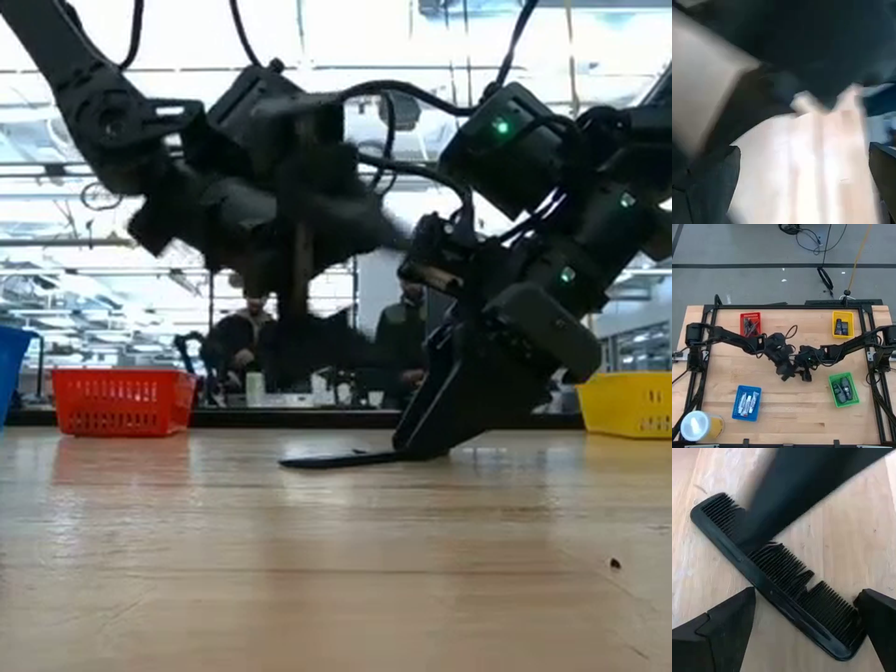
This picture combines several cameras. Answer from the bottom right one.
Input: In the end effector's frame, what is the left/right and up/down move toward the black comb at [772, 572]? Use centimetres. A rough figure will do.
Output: 2 cm to the left; 1 cm up
